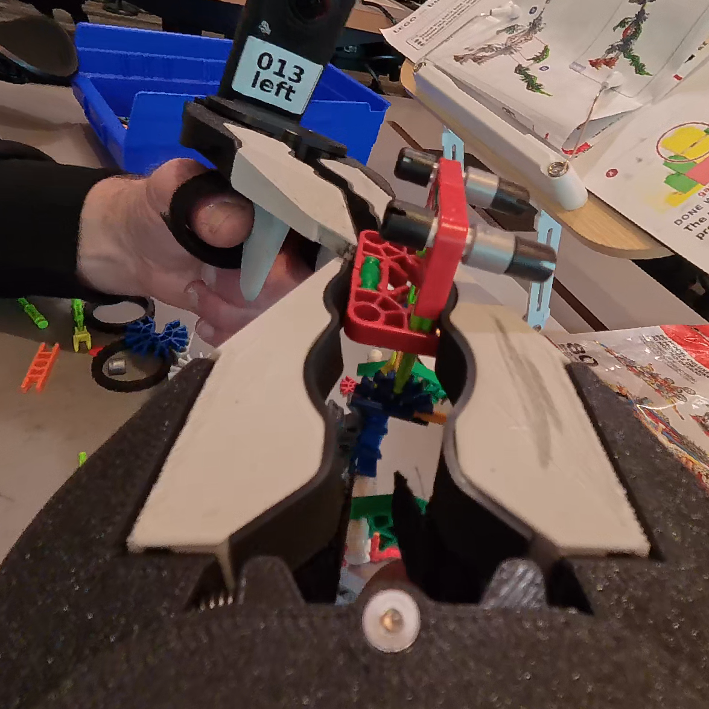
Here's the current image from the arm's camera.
Q: Work out how far the surface at (347, 703) is from the surface at (434, 262).
a. 23 cm
b. 8 cm
c. 40 cm
d. 14 cm
A: b.
Q: What's the extra depth of the surface at (434, 262) beyond the surface at (630, 651)?
a. 11 cm
b. 5 cm
A: b.
Q: Compared with the surface at (623, 164), is the surface at (297, 279) farther from the camera?
a. Yes
b. No
A: b.
Q: Camera distance of the surface at (485, 528)?
a. 7 cm
b. 67 cm
c. 32 cm
d. 15 cm
A: a.
